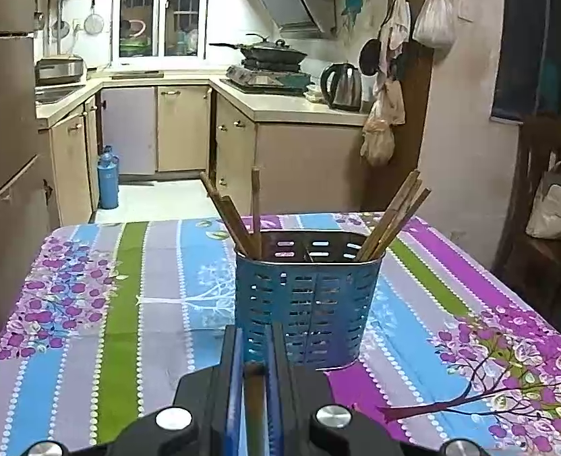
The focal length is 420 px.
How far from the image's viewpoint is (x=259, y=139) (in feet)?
5.319

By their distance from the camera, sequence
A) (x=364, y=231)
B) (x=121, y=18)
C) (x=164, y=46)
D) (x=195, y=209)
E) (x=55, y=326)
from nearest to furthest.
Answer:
(x=55, y=326) < (x=364, y=231) < (x=195, y=209) < (x=121, y=18) < (x=164, y=46)

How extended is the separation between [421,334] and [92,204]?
2175 millimetres

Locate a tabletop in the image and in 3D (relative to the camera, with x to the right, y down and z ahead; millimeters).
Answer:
(131, 305), at (-199, 103, 523)

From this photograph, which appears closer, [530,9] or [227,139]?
[530,9]

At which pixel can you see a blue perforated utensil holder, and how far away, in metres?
(309, 299), 0.404 metres

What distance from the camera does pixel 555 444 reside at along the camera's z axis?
13.09 inches

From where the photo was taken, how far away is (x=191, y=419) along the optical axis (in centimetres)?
7.7

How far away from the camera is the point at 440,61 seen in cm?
137.6

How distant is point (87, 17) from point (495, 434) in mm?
3473

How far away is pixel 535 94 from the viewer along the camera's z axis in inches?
66.47

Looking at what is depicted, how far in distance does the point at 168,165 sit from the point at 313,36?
1452 mm

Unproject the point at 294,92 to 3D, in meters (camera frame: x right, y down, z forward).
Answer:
(0.083, -0.722, 2.135)

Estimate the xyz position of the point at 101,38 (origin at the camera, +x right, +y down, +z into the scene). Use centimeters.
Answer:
(-140.1, -152.4, 283.5)

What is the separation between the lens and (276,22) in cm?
259.9

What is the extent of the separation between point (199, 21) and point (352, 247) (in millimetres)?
3292

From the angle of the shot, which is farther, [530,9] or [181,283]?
[530,9]

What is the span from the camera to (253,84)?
6.798 feet

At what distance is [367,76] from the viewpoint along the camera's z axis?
1641 millimetres
